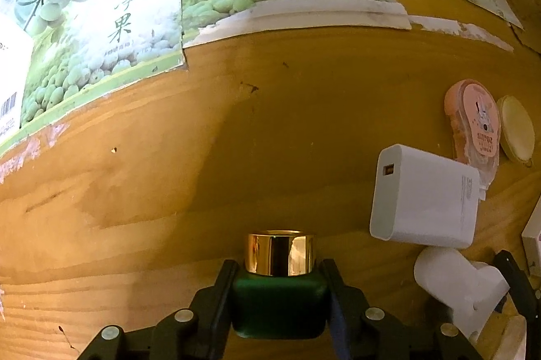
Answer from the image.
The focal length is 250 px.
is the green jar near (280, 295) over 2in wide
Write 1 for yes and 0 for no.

0

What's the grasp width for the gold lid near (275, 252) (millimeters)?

Maybe 17mm.

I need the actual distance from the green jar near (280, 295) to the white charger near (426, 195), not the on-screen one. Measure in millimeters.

Around 78mm.

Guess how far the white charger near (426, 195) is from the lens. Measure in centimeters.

The depth is 10.2cm.

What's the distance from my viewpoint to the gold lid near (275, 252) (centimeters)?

I'd estimate 9.3cm.

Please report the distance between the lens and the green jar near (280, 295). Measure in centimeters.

Around 8.8cm.

